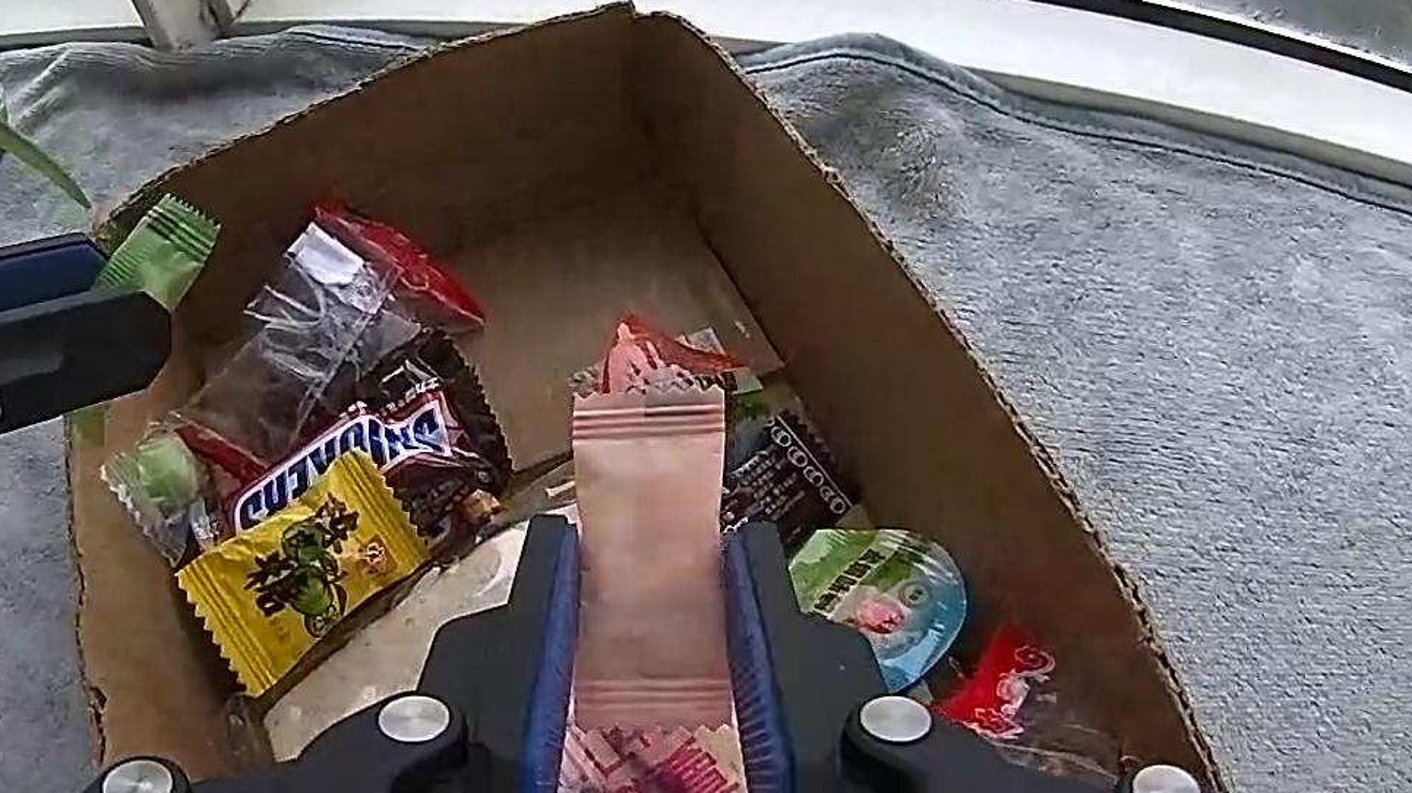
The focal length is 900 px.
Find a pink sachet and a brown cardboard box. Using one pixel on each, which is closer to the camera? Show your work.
Pink sachet: at (647, 454), depth ≈ 12.6 cm
Brown cardboard box: at (590, 170), depth ≈ 26.3 cm
Comparison: 12.6 < 26.3
Closer: pink sachet
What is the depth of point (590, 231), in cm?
26.2
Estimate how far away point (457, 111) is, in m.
0.235
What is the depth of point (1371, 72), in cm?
25.5
